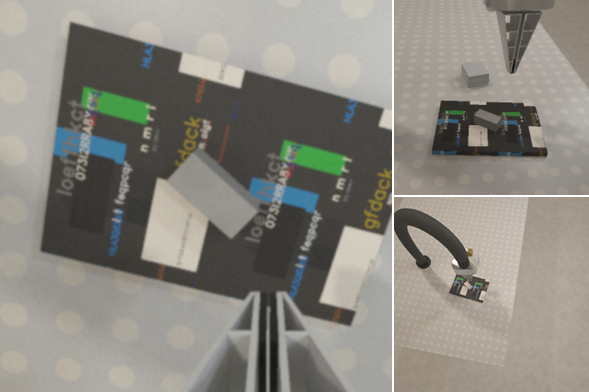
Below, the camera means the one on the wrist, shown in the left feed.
est. distance the block located at (214, 192) to the book located at (257, 137) (millimetres)	42
farther object (the point at (37, 230) | the block located at (214, 192))	point at (37, 230)
the point at (152, 329) depth from viewpoint (millimetres)	298
the book located at (257, 137) distance from lens (millimetres)	237
the point at (21, 175) depth (from camera) (millimetres)	281
the point at (88, 246) depth value (millimetres)	276
the point at (216, 238) distance from viewpoint (millimetres)	259
